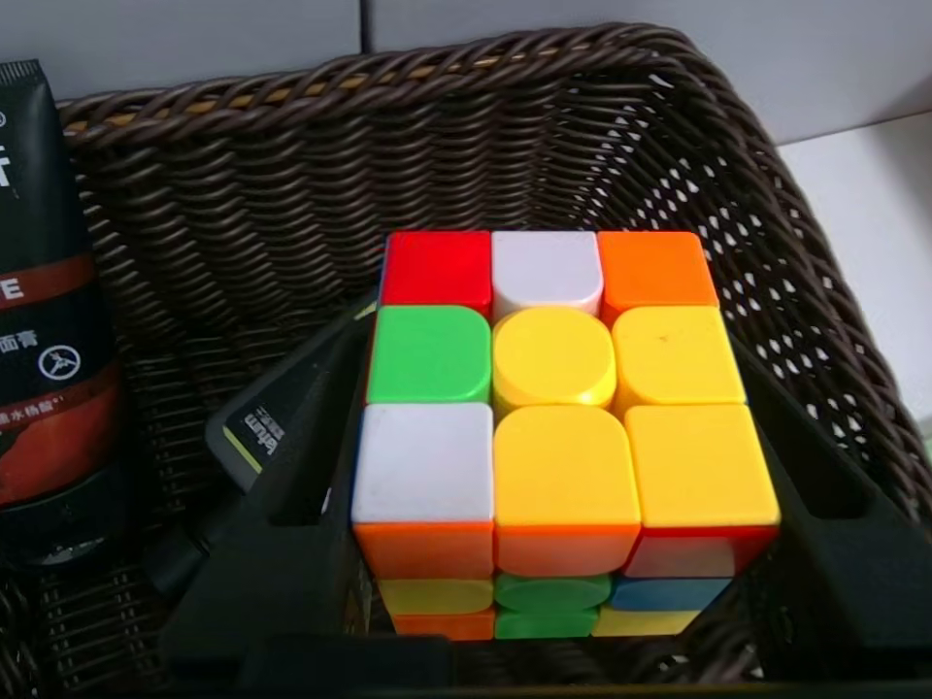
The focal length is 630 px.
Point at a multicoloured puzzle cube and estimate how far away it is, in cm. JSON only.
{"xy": [564, 506], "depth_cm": 8.4}
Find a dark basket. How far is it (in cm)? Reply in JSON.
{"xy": [555, 129], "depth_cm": 22.4}
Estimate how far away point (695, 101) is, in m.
0.203
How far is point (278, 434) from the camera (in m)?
0.196
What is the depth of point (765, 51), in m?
0.259
